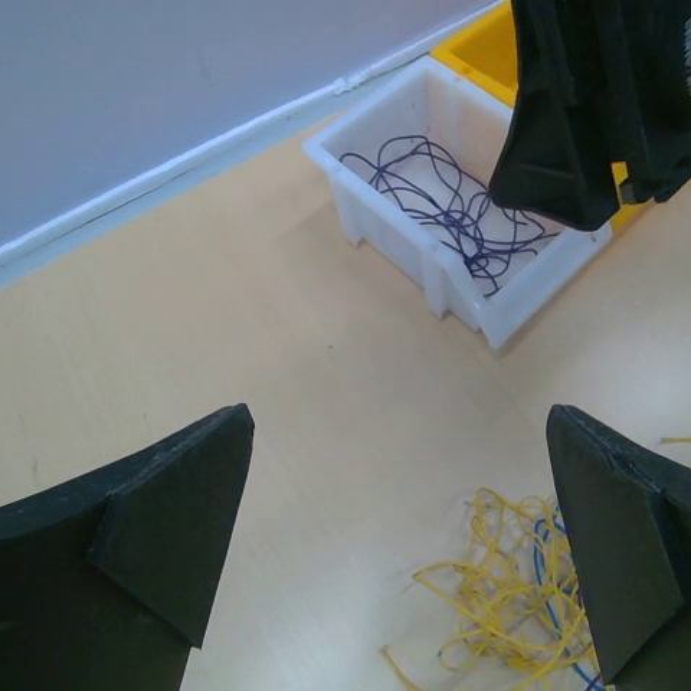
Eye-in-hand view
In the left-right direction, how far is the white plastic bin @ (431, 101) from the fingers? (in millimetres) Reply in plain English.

The side offset from the fingertips to the white plastic bin @ (431, 101) works out to 15 millimetres right.

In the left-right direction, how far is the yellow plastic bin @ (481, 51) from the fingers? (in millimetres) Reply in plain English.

The side offset from the fingertips to the yellow plastic bin @ (481, 51) works out to 54 millimetres right.

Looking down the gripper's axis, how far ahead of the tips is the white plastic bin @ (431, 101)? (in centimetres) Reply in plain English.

Looking down the gripper's axis, the fingertips are behind the white plastic bin @ (431, 101) by 32.3 centimetres.

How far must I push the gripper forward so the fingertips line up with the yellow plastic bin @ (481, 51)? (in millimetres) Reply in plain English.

Along where the gripper points, the separation between its tips and the yellow plastic bin @ (481, 51) is 366 millimetres.

